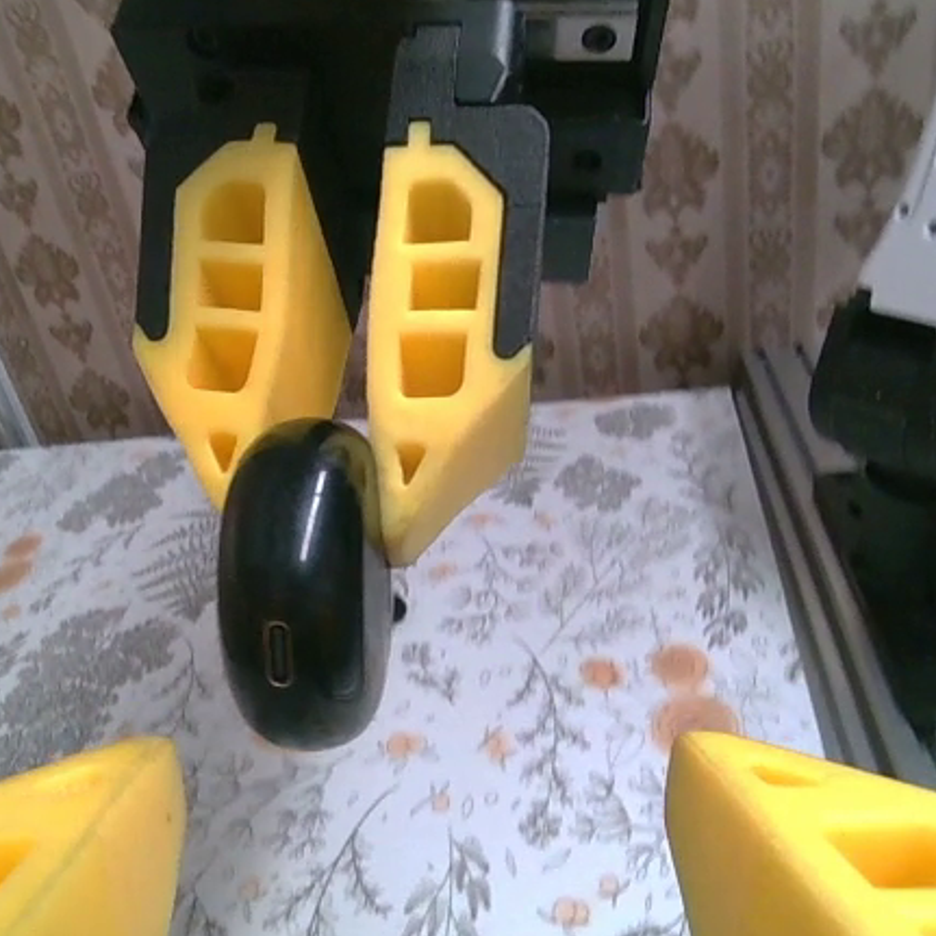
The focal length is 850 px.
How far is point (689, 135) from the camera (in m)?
0.634
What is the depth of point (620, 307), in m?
0.712
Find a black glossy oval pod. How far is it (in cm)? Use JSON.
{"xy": [302, 565], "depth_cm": 10.6}
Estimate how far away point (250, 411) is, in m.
0.133
